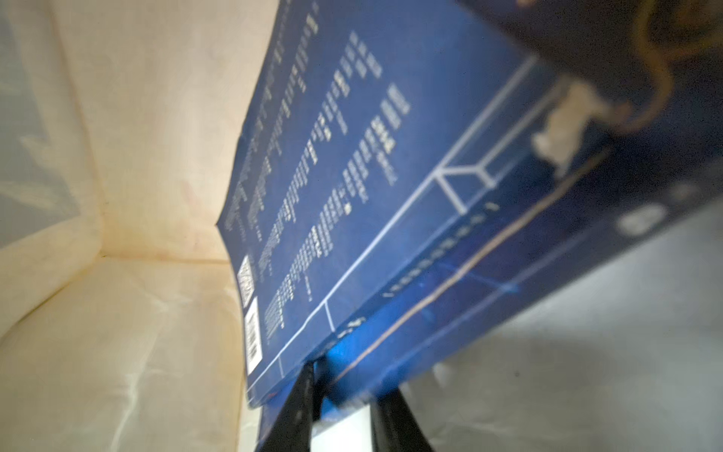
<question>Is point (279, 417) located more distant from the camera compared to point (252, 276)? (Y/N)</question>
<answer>N</answer>
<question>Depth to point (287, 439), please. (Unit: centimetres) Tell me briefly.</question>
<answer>From the lens, point (287, 439) is about 6.0cm away.</answer>
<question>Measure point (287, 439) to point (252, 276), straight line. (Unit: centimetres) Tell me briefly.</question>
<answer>Straight-line distance, point (287, 439) to point (252, 276): 10.2cm.</answer>
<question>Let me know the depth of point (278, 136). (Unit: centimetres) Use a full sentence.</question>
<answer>From where the picture was taken, point (278, 136) is about 12.2cm away.</answer>
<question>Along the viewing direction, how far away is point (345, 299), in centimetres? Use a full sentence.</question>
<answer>As far as I can tell, point (345, 299) is 7.6cm from the camera.</answer>
